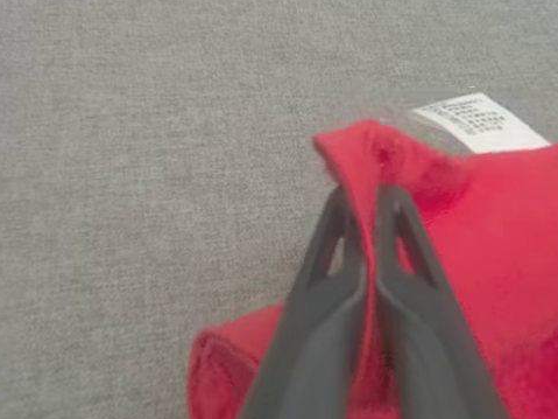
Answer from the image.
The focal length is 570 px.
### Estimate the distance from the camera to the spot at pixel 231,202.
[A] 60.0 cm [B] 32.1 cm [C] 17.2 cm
C

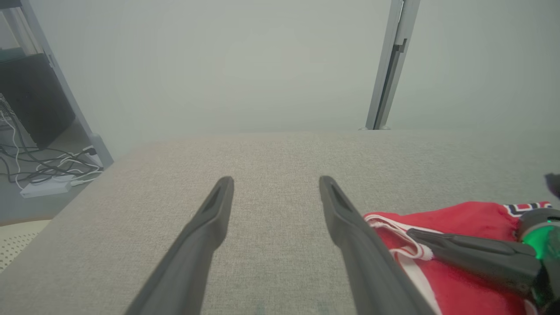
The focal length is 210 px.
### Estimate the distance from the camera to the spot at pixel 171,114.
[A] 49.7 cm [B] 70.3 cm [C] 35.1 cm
B

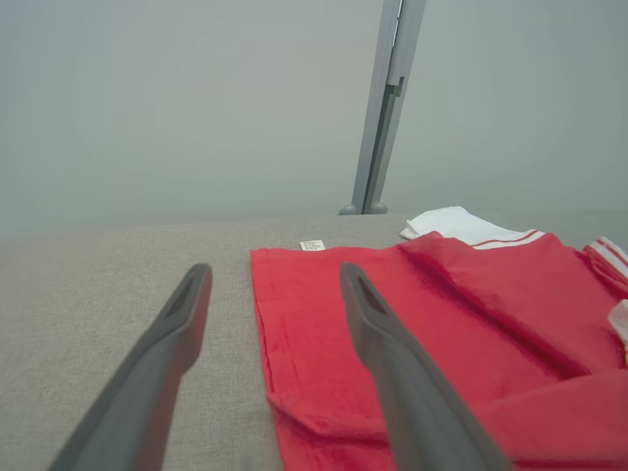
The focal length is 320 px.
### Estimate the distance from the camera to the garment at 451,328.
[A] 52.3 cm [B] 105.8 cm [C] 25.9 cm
C

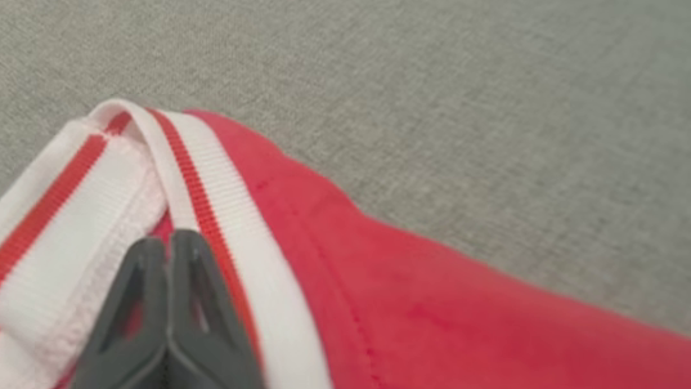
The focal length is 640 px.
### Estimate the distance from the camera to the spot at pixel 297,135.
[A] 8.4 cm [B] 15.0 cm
B

